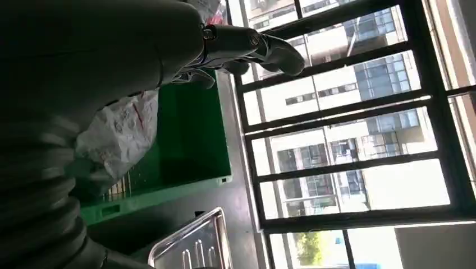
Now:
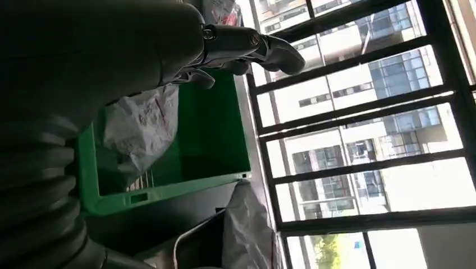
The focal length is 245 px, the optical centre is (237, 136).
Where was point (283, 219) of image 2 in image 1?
[267, 217]
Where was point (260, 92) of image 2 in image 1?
[246, 90]
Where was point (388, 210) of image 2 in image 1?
[368, 207]
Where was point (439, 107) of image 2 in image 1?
[418, 109]
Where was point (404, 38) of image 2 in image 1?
[388, 42]
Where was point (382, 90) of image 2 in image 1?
[366, 91]
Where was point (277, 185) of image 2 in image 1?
[261, 183]
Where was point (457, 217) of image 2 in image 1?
[430, 215]
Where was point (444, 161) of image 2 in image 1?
[420, 162]
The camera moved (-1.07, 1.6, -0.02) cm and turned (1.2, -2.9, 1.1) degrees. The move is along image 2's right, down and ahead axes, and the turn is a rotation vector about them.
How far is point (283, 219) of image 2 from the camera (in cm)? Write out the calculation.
In image 1: (267, 217)
Lens distortion: small
Corrected for the turn = (267, 217) rotated by (-1.2, 2.9, -1.1) degrees = (282, 223)
Shift in y = 223 - 219 = 4 px, too small to triangulate
Depth by eye ≈ 131.6 cm
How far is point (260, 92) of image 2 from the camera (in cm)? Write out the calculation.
In image 1: (246, 90)
Lens distortion: small
Corrected for the turn = (246, 90) rotated by (-1.2, 2.9, -1.1) degrees = (258, 95)
Shift in y = 95 - 92 = 3 px, too small to triangulate
Depth by eye ≈ 140.5 cm
